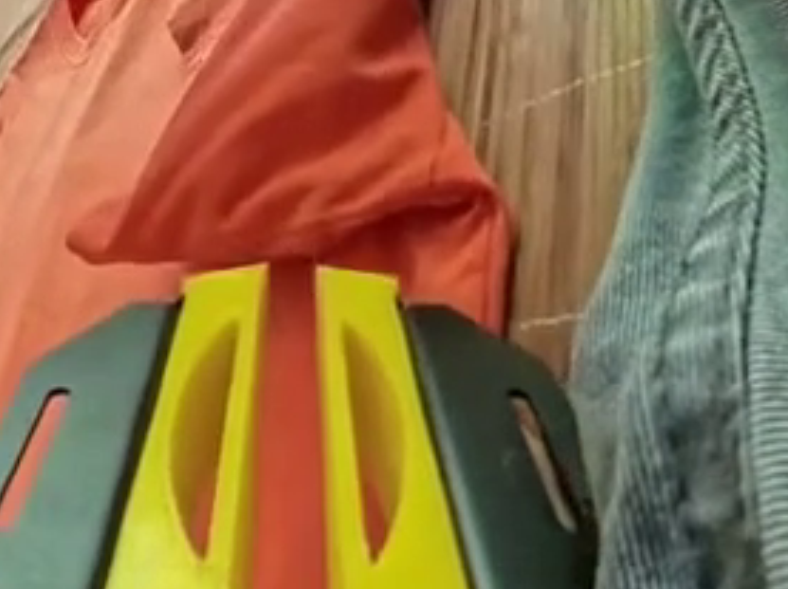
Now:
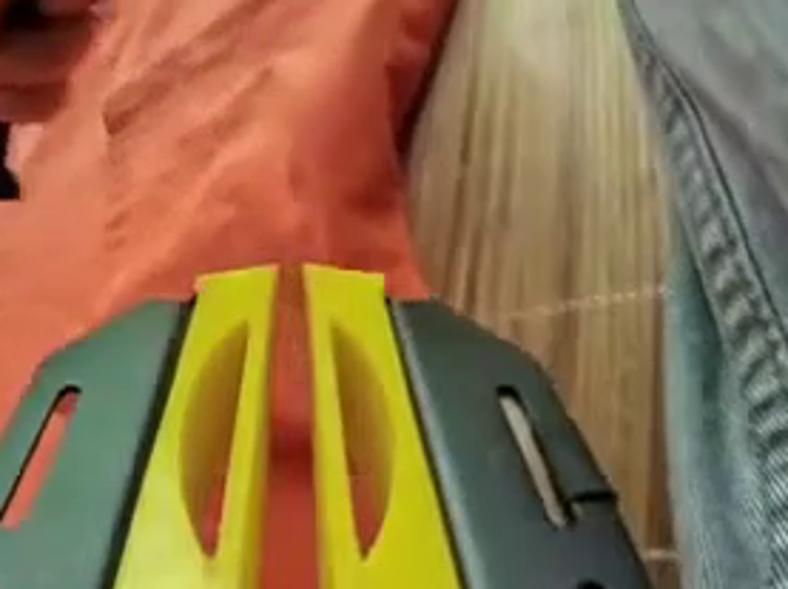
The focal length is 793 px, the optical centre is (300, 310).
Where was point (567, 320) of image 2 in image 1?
[574, 96]
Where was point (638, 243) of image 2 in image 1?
[637, 20]
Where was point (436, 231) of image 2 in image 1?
[456, 54]
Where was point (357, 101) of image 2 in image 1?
out of view
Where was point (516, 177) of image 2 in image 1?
out of view
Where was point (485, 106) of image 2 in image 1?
out of view
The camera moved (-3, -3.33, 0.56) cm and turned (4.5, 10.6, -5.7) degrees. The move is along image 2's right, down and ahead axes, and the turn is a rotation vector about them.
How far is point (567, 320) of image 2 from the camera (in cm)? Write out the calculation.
Same point in image 1: (574, 96)
Lens distortion: too large to triangulate
Estimated depth ≈ 18.8 cm
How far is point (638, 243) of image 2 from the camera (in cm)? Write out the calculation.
Same point in image 1: (637, 20)
Lens distortion: too large to triangulate
Estimated depth ≈ 18.6 cm
